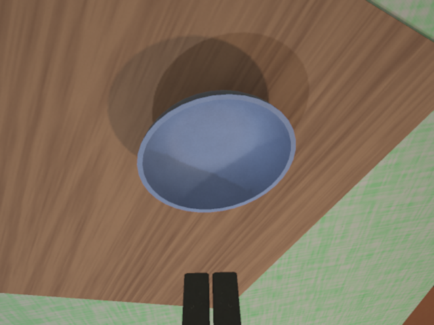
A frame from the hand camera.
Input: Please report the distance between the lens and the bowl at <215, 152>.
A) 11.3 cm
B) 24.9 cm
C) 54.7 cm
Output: B
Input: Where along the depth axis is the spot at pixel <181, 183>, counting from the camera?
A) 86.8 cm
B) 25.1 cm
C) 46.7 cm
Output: B
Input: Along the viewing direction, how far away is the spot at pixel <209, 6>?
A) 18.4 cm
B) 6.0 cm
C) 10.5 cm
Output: A
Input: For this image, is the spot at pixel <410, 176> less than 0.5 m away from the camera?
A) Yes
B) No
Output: A
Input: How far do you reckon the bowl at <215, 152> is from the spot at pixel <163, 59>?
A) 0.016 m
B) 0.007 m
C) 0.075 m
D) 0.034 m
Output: C
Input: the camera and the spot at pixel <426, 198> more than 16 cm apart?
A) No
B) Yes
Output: B
